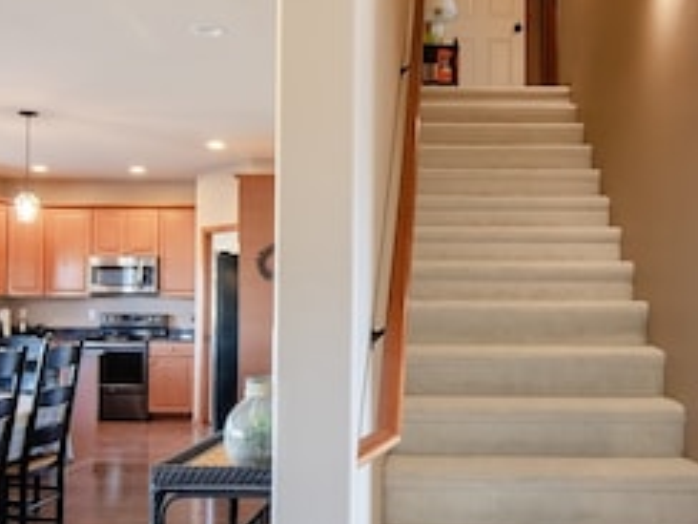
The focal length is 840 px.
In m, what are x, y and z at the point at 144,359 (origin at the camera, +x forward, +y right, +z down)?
(9.21, -2.18, 1.09)

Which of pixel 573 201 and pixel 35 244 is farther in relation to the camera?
pixel 35 244

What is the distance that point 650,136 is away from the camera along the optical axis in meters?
3.29

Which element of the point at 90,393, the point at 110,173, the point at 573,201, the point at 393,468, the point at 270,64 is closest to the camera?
the point at 393,468

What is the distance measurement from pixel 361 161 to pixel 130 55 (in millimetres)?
3739

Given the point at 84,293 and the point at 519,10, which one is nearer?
the point at 519,10

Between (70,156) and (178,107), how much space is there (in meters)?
2.35

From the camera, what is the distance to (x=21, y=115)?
22.1ft

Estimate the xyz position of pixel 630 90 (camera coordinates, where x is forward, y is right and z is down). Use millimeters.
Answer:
(3672, 1248, -741)

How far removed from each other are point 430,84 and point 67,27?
2514mm

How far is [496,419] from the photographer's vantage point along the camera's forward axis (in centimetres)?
288

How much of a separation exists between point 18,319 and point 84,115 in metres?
3.86

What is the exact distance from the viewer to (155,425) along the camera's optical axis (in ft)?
29.5

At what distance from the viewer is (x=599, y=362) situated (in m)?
3.11

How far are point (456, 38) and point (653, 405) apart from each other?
478 centimetres

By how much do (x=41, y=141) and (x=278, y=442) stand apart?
6.66 metres

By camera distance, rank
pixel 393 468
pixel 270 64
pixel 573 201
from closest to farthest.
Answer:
pixel 393 468
pixel 573 201
pixel 270 64

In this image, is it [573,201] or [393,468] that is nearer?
[393,468]

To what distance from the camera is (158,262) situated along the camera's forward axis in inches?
372

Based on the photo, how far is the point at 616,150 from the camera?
398 centimetres

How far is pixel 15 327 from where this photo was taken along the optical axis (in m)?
9.67

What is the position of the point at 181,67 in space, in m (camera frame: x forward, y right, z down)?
(5.44, -1.01, -1.17)

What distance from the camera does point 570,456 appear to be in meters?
2.83
